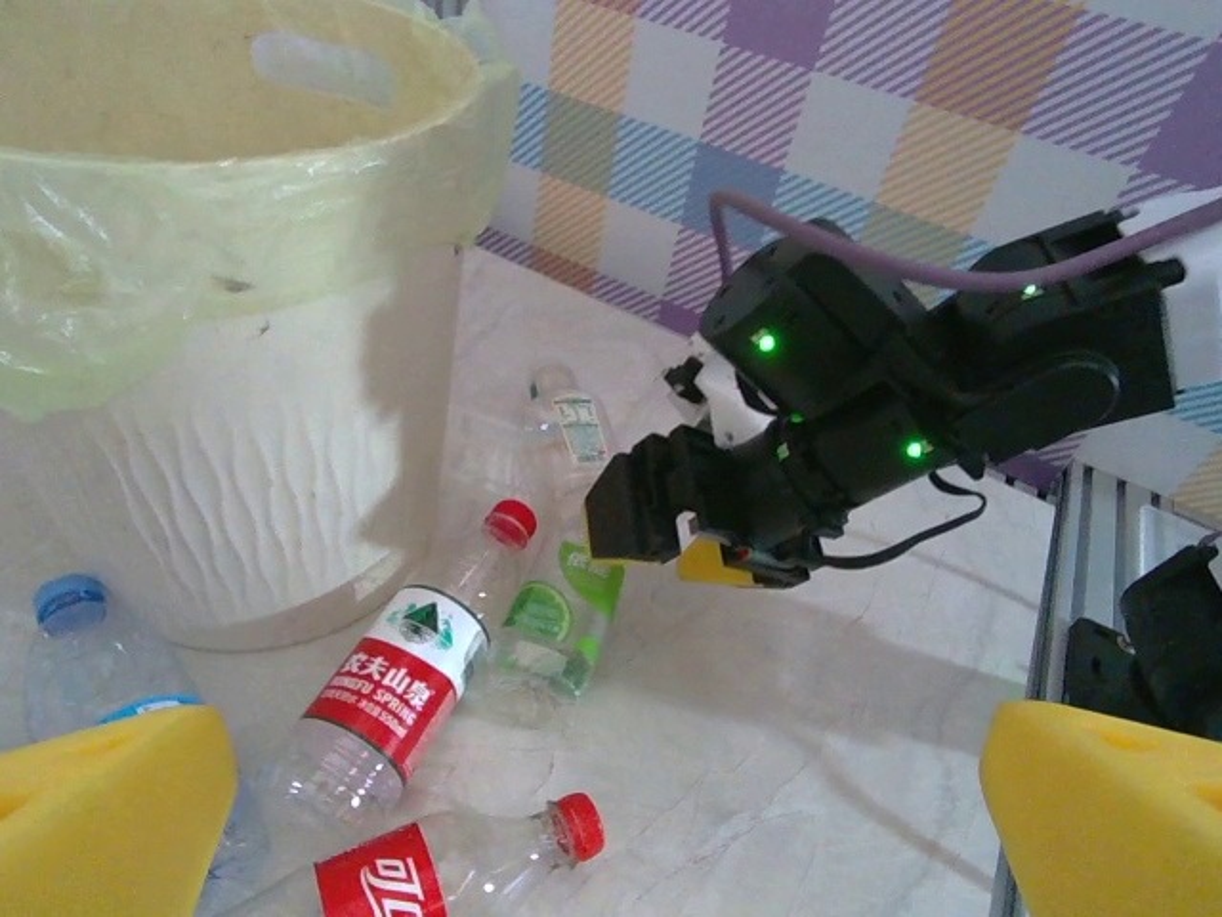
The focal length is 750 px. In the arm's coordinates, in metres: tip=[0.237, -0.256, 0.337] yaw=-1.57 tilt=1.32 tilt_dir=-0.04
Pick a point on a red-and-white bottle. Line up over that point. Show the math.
Red-and-white bottle: at (346, 765)
Going straight down, the gripper lands: below the picture
Error right in the picture ≈ -0.084 m
Error up in the picture ≈ 0.128 m
Picture right, in the arm's axes = (cos(yaw), sin(yaw)) = (cos(-1.57), sin(-1.57)) = (0.001, -1.000)
Picture up, in the arm's axes = (-sin(yaw), cos(yaw)) = (1.000, 0.001)
Move = error right · picture right + error up · picture up = -0.084 · (0.001, -1.000) + 0.128 · (1.000, 0.001) = (0.128, 0.084) m
Goal = tip + move = (0.237, -0.256) + (0.128, 0.084) = (0.365, -0.172) m
Distance to move = √(0.128² + 0.084²) = 0.153 m
Already lined up (within 0.02 m)? 0.153 ≥ 0.02, so no
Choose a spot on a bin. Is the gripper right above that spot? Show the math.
Bin: at (249, 186)
Going straight down, the gripper lands: below the picture
Error right in the picture ≈ -0.113 m
Error up in the picture ≈ 0.198 m
Picture right, in the arm's axes = (cos(yaw), sin(yaw)) = (cos(-1.57), sin(-1.57)) = (0.001, -1.000)
Picture up, in the arm's axes = (-sin(yaw), cos(yaw)) = (1.000, 0.001)
Move = error right · picture right + error up · picture up = -0.113 · (0.001, -1.000) + 0.198 · (1.000, 0.001) = (0.198, 0.113) m
Goal = tip + move = (0.237, -0.256) + (0.198, 0.113) = (0.435, -0.143) m
Distance to move = √(0.198² + 0.113²) = 0.228 m
Lined up (within 0.02 m)? 0.228 ≥ 0.02, so no
